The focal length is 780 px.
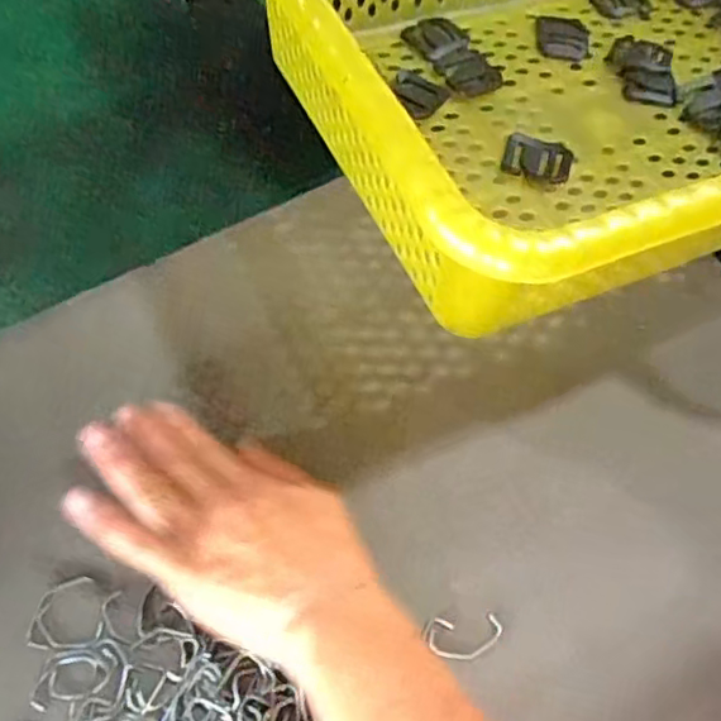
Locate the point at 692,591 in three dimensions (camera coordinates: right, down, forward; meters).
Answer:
(0.165, 0.115, 0.385)

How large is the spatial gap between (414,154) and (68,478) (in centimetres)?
24.3

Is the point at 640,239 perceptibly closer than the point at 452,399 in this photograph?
Yes

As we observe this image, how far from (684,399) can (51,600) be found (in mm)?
345

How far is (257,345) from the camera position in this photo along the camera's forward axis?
437mm

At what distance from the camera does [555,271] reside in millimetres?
269

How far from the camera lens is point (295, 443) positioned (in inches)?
16.08

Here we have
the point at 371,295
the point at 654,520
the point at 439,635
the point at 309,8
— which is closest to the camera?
the point at 309,8

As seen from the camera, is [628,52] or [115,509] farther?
[628,52]

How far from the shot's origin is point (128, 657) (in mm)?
356

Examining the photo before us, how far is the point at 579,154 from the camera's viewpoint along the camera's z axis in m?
0.415

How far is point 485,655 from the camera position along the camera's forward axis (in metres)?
0.361

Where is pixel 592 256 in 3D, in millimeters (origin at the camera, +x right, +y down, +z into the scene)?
(80, -36, 273)

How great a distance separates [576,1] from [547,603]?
1.177 feet

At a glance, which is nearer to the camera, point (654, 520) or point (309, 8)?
point (309, 8)

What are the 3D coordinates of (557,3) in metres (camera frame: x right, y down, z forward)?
(0.119, -0.216, 0.485)

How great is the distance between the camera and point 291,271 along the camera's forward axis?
456 mm

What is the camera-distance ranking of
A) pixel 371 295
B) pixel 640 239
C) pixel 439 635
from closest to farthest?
1. pixel 640 239
2. pixel 439 635
3. pixel 371 295

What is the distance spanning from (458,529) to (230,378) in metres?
0.146

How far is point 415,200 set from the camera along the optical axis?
0.912 feet

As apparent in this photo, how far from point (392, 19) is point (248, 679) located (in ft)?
1.183

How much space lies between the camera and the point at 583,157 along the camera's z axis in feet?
1.362

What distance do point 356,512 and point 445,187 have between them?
179 mm
